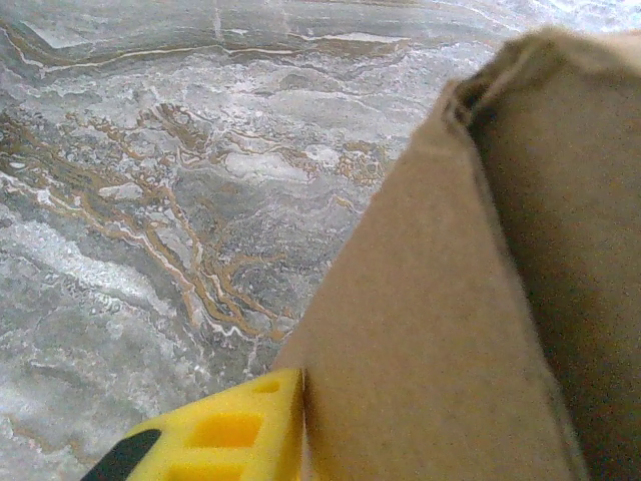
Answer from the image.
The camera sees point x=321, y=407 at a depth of 8.3 cm.
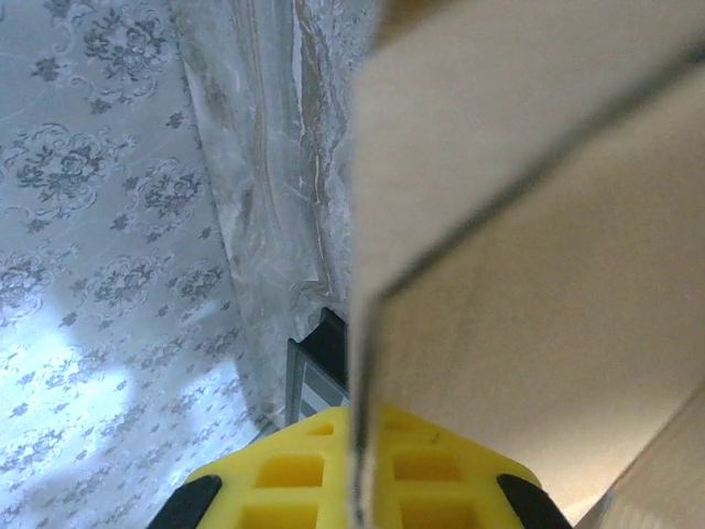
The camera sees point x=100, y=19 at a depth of 24.0 cm.
